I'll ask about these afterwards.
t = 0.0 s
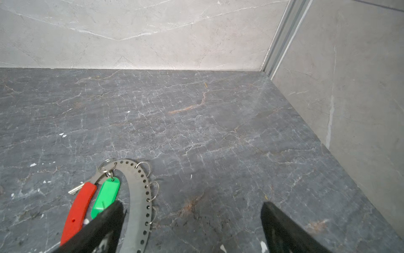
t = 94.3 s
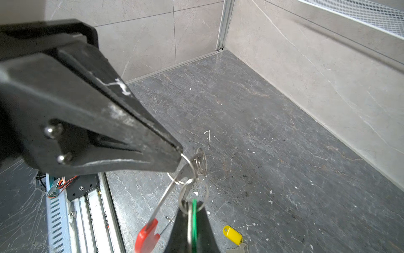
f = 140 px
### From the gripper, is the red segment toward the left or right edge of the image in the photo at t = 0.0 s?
left

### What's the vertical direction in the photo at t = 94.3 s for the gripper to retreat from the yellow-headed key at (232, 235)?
up

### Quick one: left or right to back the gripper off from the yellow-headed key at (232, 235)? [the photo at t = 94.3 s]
left

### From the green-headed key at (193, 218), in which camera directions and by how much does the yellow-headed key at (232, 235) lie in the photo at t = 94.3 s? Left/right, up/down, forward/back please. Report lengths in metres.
right by 0.094 metres, down by 0.194 metres and forward by 0.259 metres

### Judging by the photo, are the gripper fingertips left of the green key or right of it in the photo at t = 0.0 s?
right

